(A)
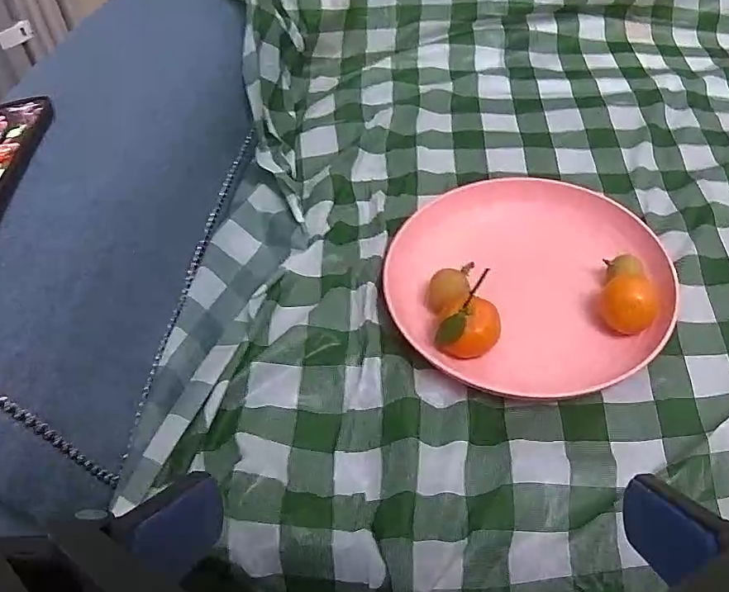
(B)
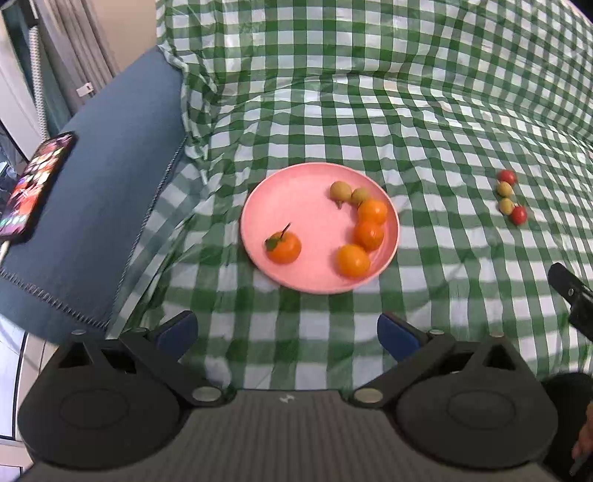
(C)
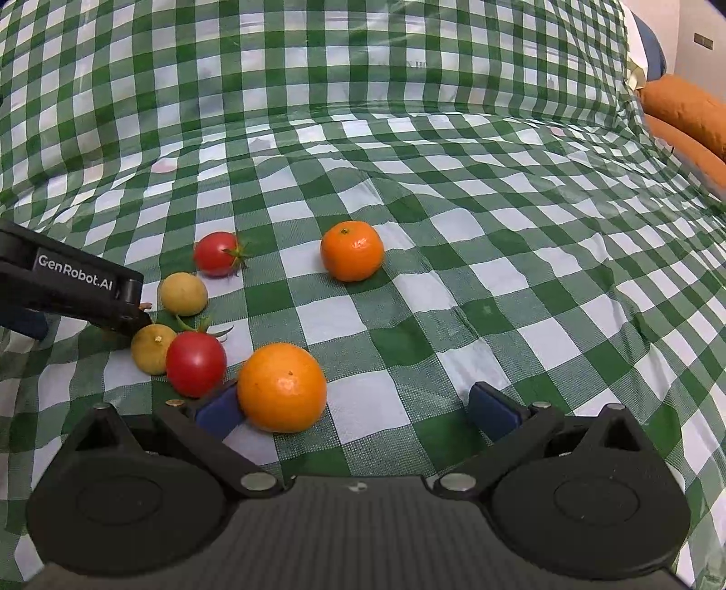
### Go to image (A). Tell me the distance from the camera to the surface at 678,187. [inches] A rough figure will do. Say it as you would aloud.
Nineteen inches

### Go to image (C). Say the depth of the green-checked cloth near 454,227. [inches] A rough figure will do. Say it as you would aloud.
Ten inches

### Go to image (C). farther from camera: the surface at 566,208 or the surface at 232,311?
The surface at 566,208

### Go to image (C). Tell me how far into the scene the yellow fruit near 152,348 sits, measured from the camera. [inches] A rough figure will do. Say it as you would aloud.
Six inches

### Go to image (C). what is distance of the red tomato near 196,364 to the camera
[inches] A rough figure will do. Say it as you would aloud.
Six inches

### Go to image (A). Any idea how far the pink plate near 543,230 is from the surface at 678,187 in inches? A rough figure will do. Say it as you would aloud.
Six inches

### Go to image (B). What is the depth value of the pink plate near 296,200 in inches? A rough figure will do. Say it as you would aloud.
Fifteen inches

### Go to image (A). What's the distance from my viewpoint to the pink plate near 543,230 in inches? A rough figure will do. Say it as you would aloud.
Eighteen inches

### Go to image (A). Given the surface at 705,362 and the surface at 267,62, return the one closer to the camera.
The surface at 705,362

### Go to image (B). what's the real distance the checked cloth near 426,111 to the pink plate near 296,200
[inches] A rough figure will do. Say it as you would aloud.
Fifteen inches

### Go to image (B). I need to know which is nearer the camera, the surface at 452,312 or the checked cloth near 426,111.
The surface at 452,312

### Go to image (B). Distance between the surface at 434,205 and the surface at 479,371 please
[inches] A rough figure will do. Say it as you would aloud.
Fourteen inches

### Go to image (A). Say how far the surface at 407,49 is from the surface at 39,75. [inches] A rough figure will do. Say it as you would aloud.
Fifteen inches

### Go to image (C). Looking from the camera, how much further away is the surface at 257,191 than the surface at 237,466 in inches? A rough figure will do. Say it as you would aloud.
Nine inches

